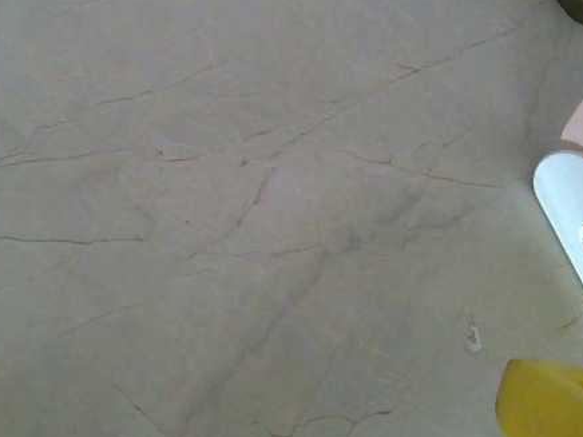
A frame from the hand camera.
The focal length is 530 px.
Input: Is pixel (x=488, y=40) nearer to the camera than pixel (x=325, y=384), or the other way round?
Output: Pixel (x=325, y=384).
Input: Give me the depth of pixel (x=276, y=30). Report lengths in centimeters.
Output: 17.4 cm.
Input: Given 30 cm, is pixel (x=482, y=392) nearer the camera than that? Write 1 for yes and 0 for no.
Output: 1
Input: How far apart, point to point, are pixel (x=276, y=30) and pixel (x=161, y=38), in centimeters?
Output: 4.0 cm.
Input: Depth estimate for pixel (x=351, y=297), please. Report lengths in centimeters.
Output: 15.9 cm.
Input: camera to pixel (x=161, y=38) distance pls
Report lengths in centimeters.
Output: 15.8 cm.
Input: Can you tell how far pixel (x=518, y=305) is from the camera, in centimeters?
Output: 18.0 cm.
